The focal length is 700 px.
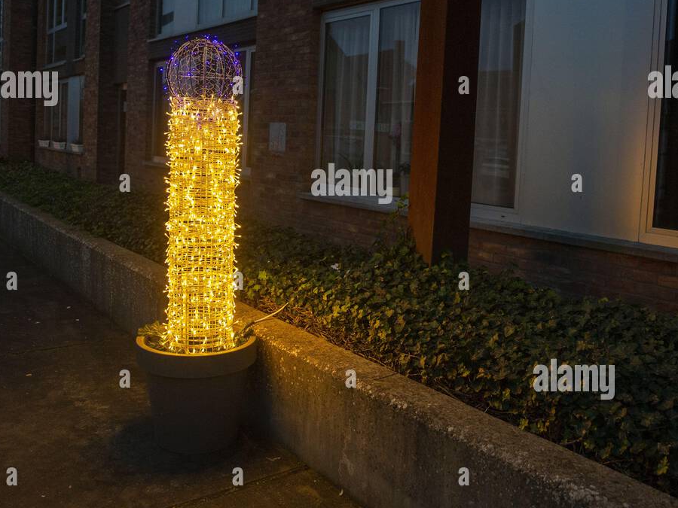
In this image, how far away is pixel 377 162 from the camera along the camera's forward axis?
24.7ft

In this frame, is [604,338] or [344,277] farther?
[344,277]

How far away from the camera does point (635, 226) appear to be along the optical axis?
5.18m

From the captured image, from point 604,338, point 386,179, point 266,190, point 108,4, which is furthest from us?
point 108,4

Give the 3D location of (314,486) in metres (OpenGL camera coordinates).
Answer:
(-0.12, -1.11, -3.38)

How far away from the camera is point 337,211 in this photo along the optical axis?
769 centimetres

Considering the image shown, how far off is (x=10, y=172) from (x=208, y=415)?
42.6 feet

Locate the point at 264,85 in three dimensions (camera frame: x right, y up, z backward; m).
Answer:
(-0.96, 2.16, -8.83)

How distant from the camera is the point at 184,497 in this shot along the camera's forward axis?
325 cm

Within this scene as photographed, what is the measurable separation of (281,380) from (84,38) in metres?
15.7

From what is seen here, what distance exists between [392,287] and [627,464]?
191 centimetres

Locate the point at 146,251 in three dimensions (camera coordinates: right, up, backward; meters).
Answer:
(-1.75, 0.02, -6.37)

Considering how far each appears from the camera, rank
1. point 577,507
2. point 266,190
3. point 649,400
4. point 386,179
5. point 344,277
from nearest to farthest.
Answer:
point 577,507, point 649,400, point 344,277, point 386,179, point 266,190

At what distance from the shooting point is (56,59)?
1906 cm

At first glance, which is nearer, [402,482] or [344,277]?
[402,482]

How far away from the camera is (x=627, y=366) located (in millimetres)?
2978

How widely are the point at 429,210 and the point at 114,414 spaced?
91.3 inches

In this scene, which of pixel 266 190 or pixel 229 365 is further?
pixel 266 190

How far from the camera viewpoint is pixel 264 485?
11.1 feet

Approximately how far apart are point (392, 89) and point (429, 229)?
3170mm

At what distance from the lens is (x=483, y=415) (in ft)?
9.46

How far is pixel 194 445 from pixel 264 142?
5722 mm

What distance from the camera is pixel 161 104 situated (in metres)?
12.2
